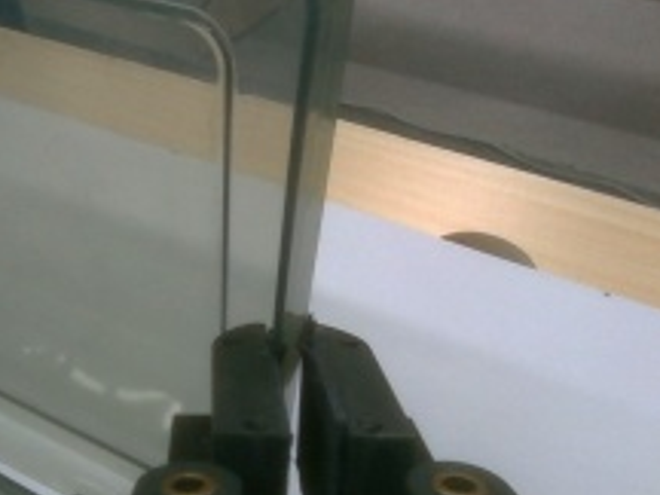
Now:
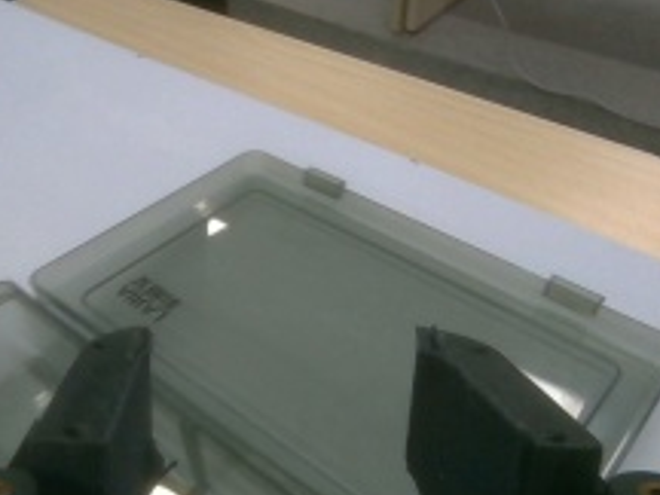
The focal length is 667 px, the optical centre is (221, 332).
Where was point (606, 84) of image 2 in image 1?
[396, 96]
